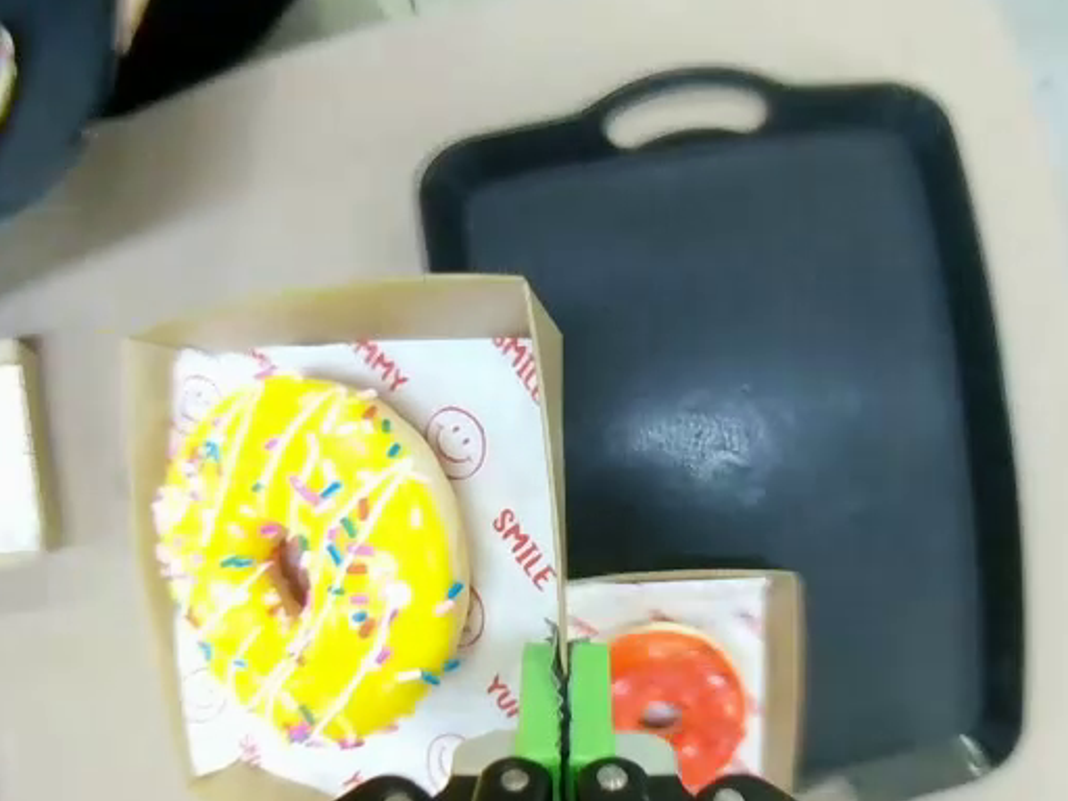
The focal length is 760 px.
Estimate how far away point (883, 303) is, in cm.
36.6
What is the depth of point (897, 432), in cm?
37.0
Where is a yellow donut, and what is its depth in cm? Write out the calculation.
Pixel: (305, 510)
Opposite edges: (238, 393), (399, 716)
Size in pixels = sqrt((399 - 238)^2 + (716 - 393)^2) = 361 px
True size ≈ 8.8 cm
Distance = focal length * true size / size in pixels = 760 * 8.8 / 361 = 18.5 cm
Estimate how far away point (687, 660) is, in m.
0.357
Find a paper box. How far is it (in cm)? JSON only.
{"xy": [495, 309], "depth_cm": 15.9}
